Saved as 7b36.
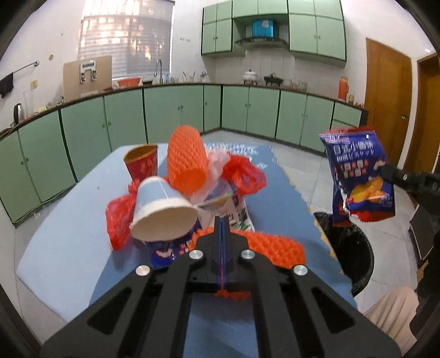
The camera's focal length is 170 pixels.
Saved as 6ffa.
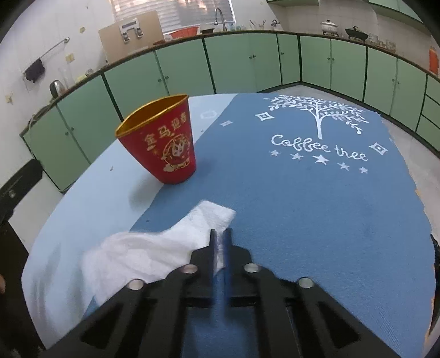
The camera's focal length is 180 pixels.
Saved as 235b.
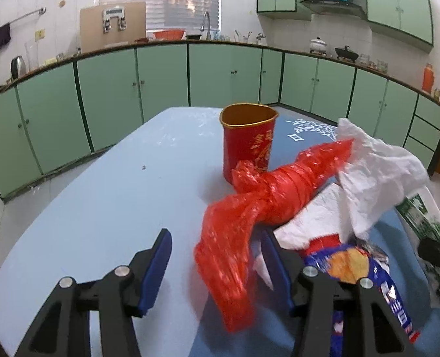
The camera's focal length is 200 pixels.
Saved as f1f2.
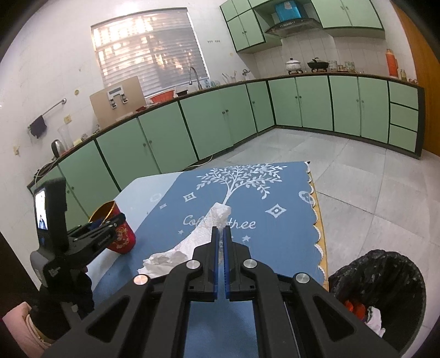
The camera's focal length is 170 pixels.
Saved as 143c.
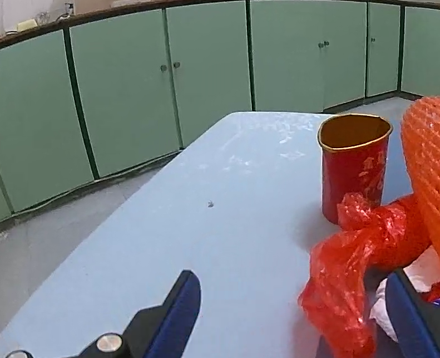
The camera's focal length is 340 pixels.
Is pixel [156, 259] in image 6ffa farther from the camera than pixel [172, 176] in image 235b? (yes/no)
No.

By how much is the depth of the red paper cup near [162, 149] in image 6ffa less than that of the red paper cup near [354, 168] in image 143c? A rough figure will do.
0.08 m.

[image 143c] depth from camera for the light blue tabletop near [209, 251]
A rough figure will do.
0.28 m.

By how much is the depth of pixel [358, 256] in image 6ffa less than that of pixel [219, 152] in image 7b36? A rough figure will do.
0.14 m.

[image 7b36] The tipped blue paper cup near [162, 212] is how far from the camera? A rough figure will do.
0.17 m.

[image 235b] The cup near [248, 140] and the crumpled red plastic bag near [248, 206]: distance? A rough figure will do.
0.07 m.

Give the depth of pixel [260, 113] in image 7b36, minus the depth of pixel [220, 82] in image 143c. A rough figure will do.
0.57 m.

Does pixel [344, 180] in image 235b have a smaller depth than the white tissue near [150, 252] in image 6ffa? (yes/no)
No.

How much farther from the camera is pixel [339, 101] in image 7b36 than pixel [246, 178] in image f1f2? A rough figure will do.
1.16 m.

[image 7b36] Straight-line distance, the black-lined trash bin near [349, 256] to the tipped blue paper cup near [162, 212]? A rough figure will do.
0.70 m.

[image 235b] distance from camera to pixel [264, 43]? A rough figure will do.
2.45 m.

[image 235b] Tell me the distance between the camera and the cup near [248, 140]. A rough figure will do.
0.19 m.

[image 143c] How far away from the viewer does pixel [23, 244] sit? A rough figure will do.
1.28 m.

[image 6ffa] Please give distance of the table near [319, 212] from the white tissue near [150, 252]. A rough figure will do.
0.15 m.

